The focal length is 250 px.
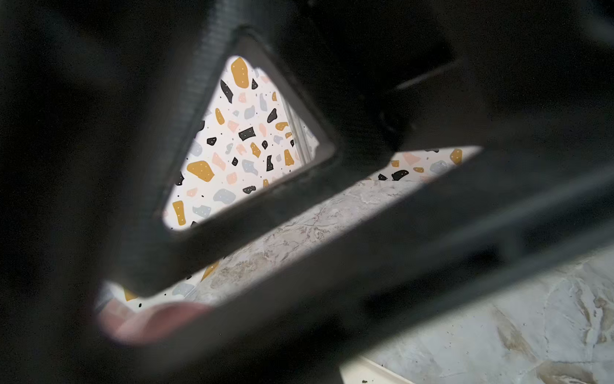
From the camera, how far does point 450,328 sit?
12.21 inches

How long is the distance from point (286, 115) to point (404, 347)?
64.2 centimetres

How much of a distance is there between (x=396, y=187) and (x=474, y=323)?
340 mm

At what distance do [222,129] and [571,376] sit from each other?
669 mm

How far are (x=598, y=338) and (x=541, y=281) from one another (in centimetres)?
7.5

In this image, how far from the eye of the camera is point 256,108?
2.235 ft

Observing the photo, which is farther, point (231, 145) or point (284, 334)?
point (231, 145)

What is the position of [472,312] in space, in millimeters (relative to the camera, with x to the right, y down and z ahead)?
(216, 147, 320)

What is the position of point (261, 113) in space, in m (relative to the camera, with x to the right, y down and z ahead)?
(-0.127, -0.200, 0.696)

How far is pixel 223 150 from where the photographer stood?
60.3cm

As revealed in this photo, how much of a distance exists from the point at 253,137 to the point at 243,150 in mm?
47

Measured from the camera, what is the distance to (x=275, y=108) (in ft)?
2.416

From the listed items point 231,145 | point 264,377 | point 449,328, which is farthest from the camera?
point 231,145

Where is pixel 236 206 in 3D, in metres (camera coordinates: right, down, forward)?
(-0.019, 0.004, 0.064)

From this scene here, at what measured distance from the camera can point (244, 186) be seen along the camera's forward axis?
0.658 meters

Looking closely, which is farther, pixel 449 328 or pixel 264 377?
pixel 449 328

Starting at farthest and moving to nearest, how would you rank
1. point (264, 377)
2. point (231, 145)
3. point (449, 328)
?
point (231, 145) > point (449, 328) > point (264, 377)

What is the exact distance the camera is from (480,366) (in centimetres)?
26.9

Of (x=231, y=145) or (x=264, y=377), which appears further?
(x=231, y=145)

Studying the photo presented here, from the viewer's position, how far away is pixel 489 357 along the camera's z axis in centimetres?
27.4

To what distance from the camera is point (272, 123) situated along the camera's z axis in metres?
0.728

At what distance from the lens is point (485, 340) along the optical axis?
0.948 ft

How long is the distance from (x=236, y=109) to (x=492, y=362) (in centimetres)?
64.4
